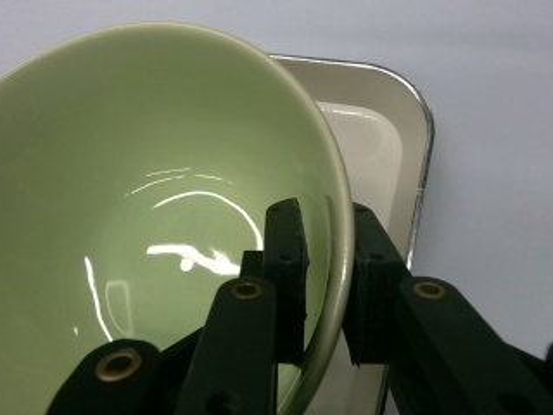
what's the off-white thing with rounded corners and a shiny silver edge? It's a shallow tray.
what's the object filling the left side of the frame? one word Bowl
Taking 21 cm as the threshold, is the bowl at (118, 199) beyond it from the camera? (Y/N) N
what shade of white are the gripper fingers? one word Black
Along the viewing direction, how far away is the dish at (377, 137), in cm? 15.0 cm
